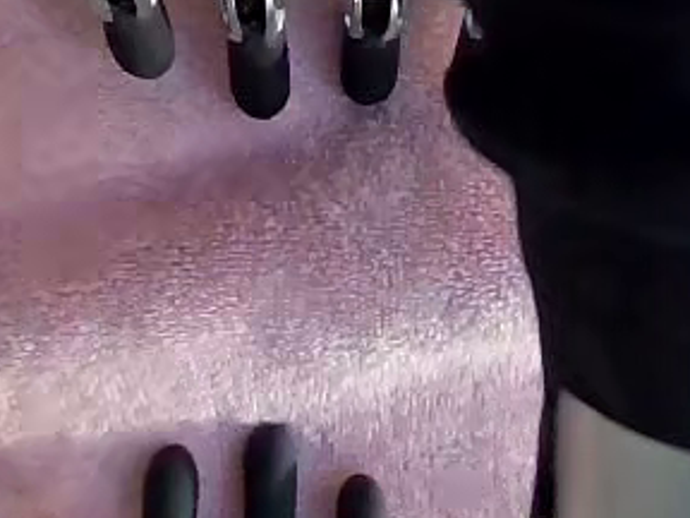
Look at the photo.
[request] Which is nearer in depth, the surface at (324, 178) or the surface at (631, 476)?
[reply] The nearer one is the surface at (631, 476).
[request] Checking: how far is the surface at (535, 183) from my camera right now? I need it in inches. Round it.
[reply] Its depth is about 3 inches.
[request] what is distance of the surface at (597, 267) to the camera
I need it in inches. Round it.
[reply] The surface at (597, 267) sits about 3 inches away.
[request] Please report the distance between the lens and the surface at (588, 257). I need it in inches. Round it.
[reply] Around 3 inches.
